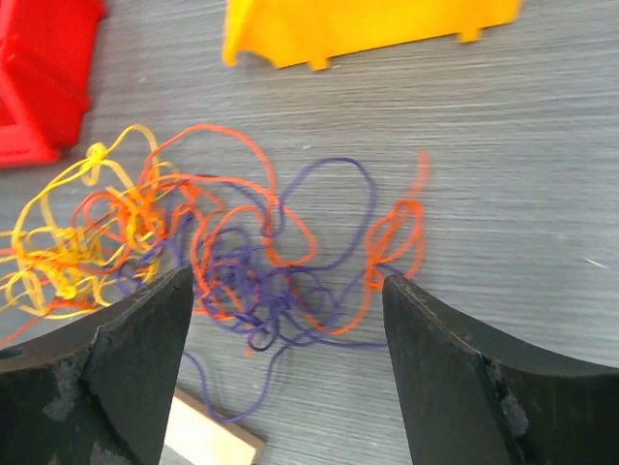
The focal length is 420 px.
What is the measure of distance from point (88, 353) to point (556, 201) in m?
0.22

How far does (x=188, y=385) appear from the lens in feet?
0.81

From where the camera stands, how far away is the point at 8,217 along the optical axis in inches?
12.78

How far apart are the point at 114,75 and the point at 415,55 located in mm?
233

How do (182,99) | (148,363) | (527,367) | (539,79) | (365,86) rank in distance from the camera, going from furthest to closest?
(182,99) → (365,86) → (539,79) → (148,363) → (527,367)

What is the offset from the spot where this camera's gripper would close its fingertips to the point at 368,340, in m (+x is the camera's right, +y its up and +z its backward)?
(0.040, -0.040, -0.075)

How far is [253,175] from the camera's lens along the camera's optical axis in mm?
269

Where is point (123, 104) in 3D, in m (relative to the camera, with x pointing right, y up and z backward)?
(-0.145, 0.099, -0.318)

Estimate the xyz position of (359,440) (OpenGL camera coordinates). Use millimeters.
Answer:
(25, -106, -213)

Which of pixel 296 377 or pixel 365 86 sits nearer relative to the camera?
pixel 296 377

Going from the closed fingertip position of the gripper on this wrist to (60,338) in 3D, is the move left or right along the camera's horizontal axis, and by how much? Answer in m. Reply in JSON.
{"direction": "left", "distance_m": 0.042}

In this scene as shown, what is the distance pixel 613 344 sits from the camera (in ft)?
0.64

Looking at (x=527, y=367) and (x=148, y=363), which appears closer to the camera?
(x=527, y=367)

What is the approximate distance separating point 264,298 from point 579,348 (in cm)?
15.7

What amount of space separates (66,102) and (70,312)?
6.15 inches

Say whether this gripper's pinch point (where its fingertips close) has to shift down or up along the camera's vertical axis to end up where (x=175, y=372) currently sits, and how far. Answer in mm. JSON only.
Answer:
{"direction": "down", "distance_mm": 27}

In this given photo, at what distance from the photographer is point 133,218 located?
0.23m

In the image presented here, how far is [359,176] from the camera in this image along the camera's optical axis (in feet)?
0.81

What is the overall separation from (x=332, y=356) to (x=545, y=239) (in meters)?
0.12

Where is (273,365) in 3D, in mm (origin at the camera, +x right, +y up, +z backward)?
(-21, -75, -235)

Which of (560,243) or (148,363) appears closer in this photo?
(148,363)

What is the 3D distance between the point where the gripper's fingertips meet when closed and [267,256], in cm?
10.4

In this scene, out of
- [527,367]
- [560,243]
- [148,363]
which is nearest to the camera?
[527,367]

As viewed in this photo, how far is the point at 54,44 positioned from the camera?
0.977 feet

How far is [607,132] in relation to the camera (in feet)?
0.71

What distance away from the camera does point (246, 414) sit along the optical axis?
0.23 metres

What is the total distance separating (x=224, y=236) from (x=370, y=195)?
9.5 centimetres
